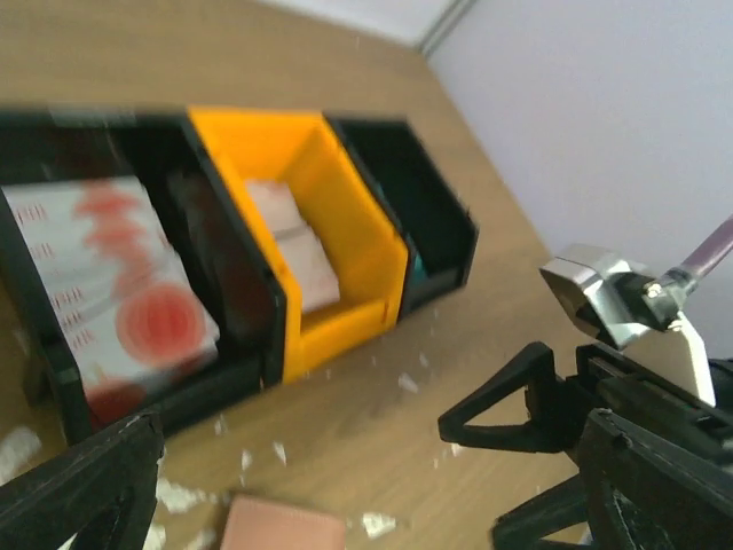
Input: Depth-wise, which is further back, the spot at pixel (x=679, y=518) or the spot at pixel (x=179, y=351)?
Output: The spot at pixel (x=179, y=351)
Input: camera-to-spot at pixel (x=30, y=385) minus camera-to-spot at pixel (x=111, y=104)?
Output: About -122 millimetres
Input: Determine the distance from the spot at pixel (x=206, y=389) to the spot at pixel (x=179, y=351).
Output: About 46 millimetres
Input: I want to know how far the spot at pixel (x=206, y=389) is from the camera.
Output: About 243 millimetres
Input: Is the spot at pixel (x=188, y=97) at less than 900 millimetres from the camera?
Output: Yep
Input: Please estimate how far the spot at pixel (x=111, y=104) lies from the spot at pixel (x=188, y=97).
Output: About 71 millimetres
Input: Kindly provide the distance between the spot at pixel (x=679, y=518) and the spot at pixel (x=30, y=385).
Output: About 272 millimetres
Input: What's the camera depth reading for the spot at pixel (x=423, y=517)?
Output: About 338 millimetres
